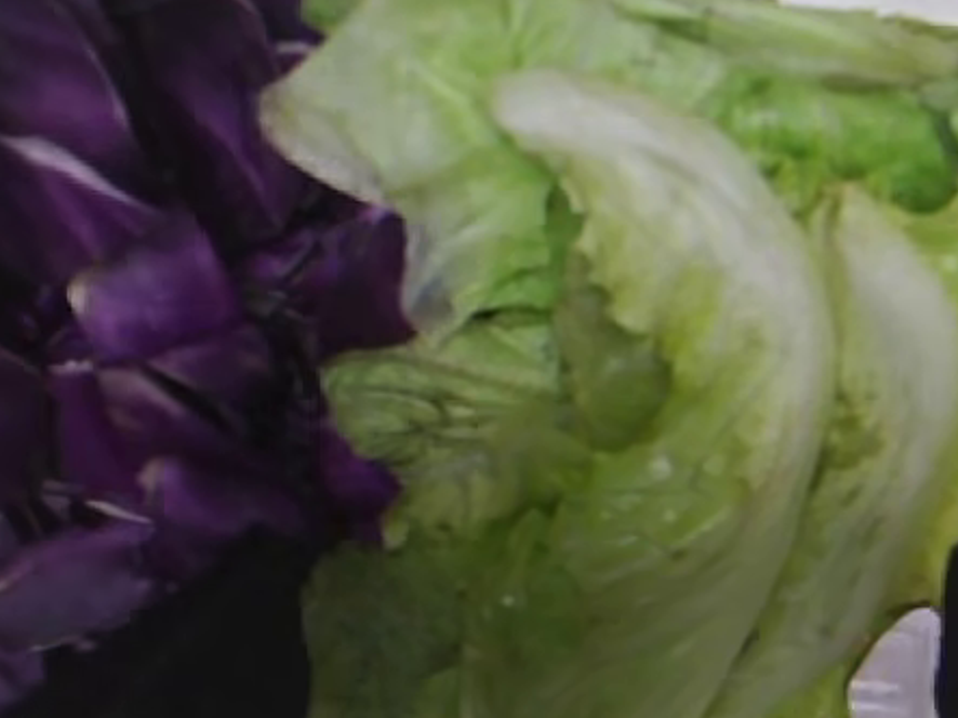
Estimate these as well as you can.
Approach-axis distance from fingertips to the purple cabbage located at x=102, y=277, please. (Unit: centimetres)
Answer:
2.5 cm
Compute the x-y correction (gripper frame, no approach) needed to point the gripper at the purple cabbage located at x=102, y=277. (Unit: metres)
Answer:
left 0.063 m, then up 0.033 m
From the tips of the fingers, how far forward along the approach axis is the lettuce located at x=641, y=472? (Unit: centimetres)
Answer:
1.1 cm
